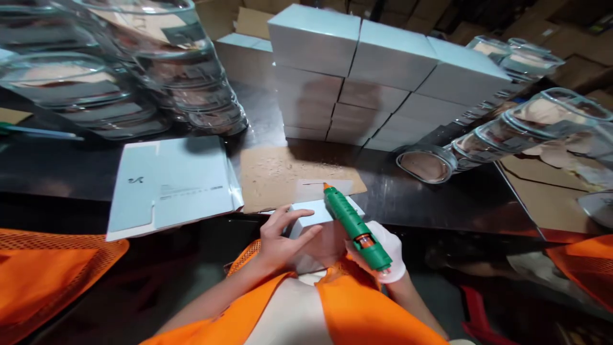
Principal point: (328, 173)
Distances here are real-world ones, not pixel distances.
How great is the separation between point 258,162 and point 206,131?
222mm

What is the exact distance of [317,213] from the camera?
271 mm

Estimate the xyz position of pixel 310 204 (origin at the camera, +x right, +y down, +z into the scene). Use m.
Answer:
(-0.034, 0.077, 0.286)

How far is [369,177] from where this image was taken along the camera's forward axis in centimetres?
48.3

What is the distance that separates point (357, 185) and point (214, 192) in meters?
0.366

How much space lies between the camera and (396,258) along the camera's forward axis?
0.239 m

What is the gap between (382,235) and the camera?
0.251m

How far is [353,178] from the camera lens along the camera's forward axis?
1.529 ft

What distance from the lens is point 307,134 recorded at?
1.620ft

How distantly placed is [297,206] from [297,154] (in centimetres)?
26.5

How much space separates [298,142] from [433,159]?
42.7 centimetres

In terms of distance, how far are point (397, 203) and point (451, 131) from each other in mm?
737

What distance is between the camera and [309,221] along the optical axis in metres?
0.251

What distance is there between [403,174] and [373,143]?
17.7cm

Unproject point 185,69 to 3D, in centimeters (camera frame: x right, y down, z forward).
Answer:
(-26.6, -25.7, 28.1)

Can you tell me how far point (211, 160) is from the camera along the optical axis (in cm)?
40.1

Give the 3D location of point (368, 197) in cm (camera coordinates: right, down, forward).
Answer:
(11.7, 9.3, 44.8)

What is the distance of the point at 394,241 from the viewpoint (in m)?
0.247
